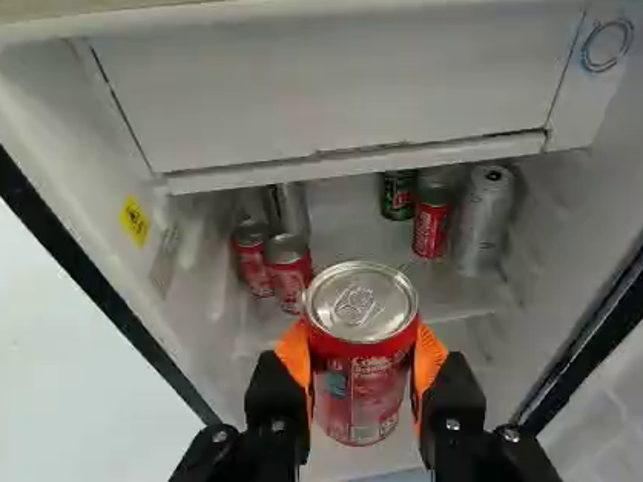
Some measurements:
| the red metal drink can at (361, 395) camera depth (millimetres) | 192 |
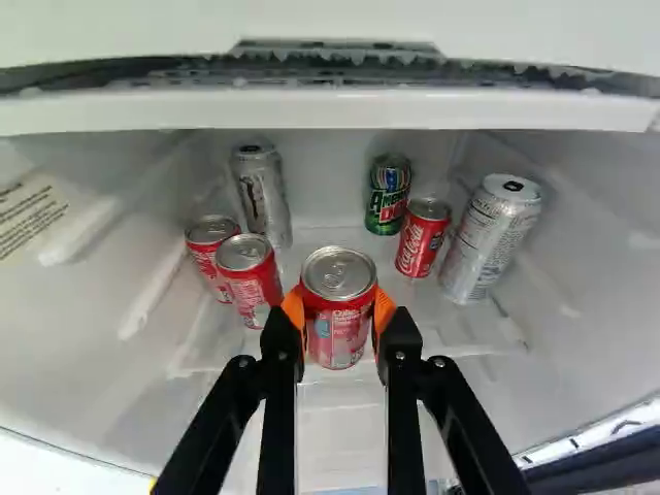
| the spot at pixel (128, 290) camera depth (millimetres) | 204 |
